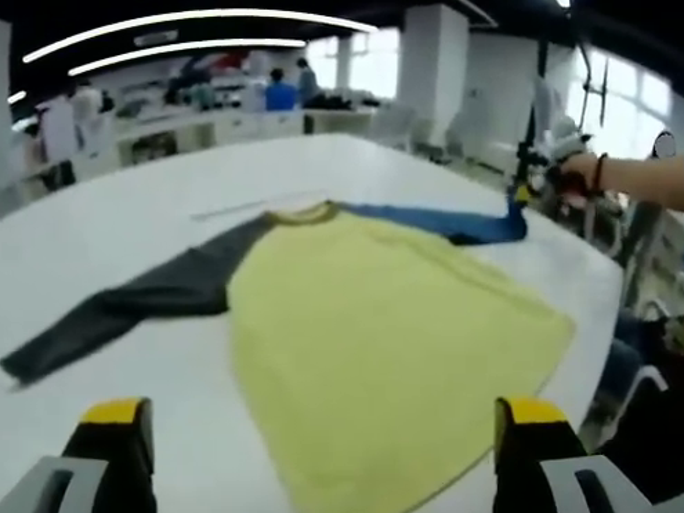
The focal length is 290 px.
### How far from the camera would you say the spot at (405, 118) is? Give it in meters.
~2.469 meters

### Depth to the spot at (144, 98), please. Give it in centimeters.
~424.2 centimeters

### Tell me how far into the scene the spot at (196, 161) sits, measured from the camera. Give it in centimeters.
~80.1 centimeters

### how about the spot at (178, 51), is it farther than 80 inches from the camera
yes

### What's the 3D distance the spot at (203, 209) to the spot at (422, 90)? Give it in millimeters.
~4378 millimeters

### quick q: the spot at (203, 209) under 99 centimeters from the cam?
yes

